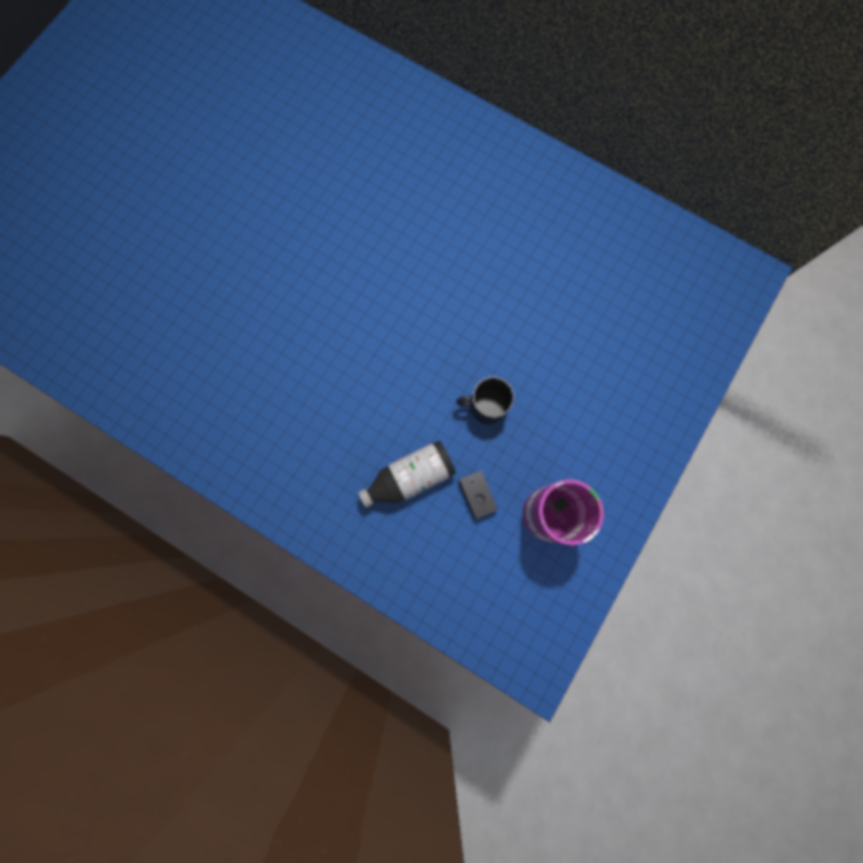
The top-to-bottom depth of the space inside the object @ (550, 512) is 0.153 meters.
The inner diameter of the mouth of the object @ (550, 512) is 0.088 meters.
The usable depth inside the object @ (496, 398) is 0.074 meters.
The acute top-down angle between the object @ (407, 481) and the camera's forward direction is 60°.
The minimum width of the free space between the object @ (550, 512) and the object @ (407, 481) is 0.135 meters.
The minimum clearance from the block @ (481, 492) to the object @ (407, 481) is 0.012 meters.
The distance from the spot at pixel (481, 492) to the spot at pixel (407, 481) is 0.138 meters.
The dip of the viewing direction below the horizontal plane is 80°.
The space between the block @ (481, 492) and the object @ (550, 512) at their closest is 0.046 meters.
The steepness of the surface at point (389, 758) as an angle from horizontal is 90°.
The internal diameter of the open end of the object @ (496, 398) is 0.068 meters.
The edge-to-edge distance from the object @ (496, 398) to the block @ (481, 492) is 0.088 meters.
